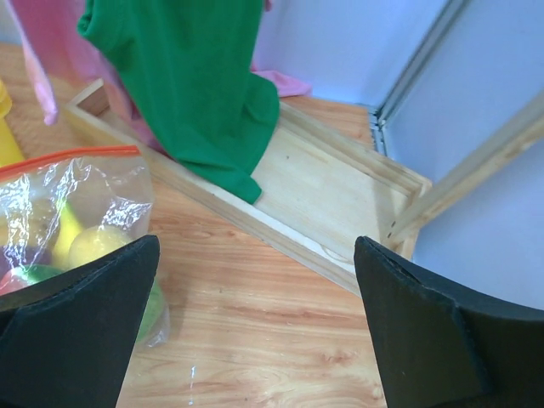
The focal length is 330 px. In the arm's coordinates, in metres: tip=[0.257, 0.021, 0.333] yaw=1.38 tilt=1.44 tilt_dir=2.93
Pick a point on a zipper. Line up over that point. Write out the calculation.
Zipper: pixel (12, 170)
Spot straight below the gripper: (215, 354)
Error right in the image ~ -0.192 m
Error up in the image ~ 0.107 m
Image right, in the arm's axes = (cos(yaw), sin(yaw)) = (cos(1.38), sin(1.38)) = (0.190, 0.982)
Image up, in the arm's axes = (-sin(yaw), cos(yaw)) = (-0.982, 0.190)
Move = error right * image right + error up * image up = -0.192 * (0.190, 0.982) + 0.107 * (-0.982, 0.190) = (-0.142, -0.168) m
New position = tip + move = (0.257, 0.021) + (-0.142, -0.168) = (0.115, -0.147) m
Distance to move = sqrt((-0.142)**2 + (-0.168)**2) = 0.220 m
Lined up before the move (within 0.02 m)? 0.220 >= 0.02, so no
